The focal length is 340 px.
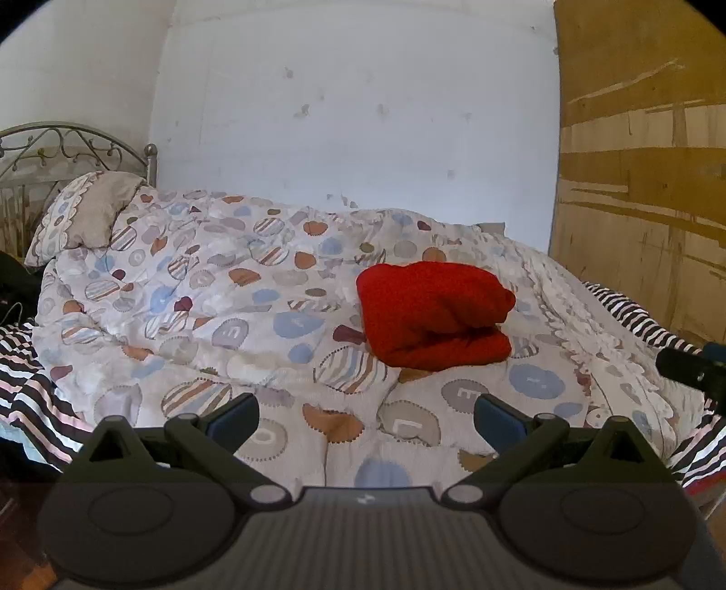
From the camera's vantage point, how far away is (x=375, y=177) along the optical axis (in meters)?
1.59

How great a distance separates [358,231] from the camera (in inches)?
31.84

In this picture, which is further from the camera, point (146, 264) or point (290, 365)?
point (146, 264)

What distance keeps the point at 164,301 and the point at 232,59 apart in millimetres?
1660

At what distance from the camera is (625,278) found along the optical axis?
1002mm

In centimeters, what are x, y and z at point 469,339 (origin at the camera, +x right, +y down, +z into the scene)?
(12.6, 3.0, 40.4)

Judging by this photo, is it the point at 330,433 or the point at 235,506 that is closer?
the point at 235,506

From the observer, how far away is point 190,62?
1343 millimetres

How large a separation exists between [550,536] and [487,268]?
2.577ft

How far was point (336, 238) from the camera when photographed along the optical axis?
0.78 m

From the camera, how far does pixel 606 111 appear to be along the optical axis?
38.59 inches

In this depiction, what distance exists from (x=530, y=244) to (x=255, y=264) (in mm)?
1530

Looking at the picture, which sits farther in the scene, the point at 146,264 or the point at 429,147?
the point at 429,147

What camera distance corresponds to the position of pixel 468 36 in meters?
1.28

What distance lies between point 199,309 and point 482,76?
68.46 inches

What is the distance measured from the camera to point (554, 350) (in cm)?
42.8

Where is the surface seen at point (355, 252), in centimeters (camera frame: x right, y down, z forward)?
(-2.9, -14.7, 77.6)

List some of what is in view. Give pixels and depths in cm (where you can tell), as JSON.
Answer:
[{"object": "pillow", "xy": [86, 218], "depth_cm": 62.7}, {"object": "wooden panel", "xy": [644, 181]}, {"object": "metal headboard", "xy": [67, 144]}, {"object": "red garment", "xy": [432, 316], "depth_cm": 36.9}, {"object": "patterned quilt", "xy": [225, 318], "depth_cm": 46.2}]
